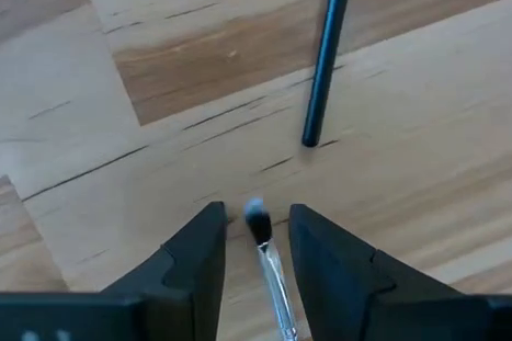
the pale-tipped brush at (269, 282) vertical misalignment, end effector frame - down 0.7 in
camera range to the pale-tipped brush at (269, 282) - 4.3 in
